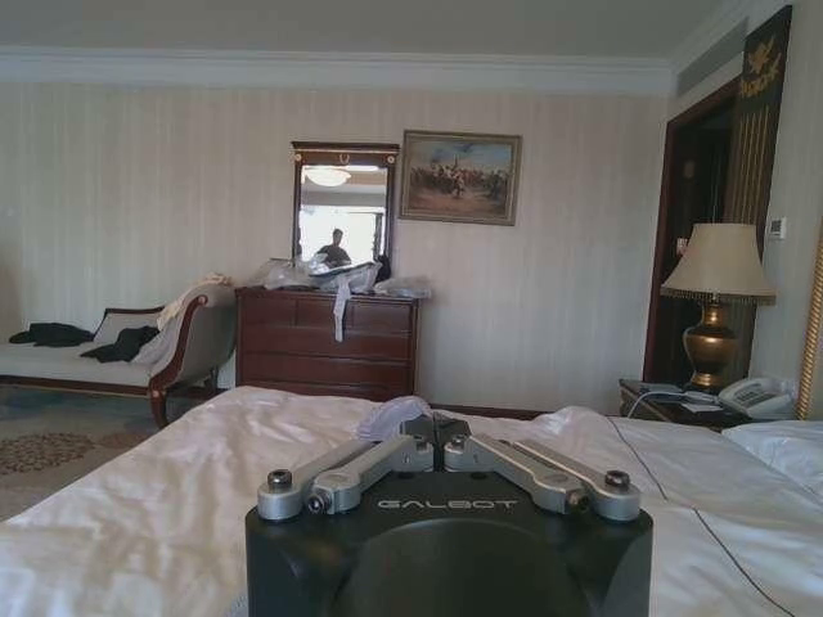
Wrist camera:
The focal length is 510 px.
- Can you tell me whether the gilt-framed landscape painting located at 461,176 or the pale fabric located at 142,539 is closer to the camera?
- The pale fabric is the nearer one.
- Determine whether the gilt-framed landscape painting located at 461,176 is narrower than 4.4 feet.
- Yes
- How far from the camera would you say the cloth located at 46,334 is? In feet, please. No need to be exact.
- 12 feet.
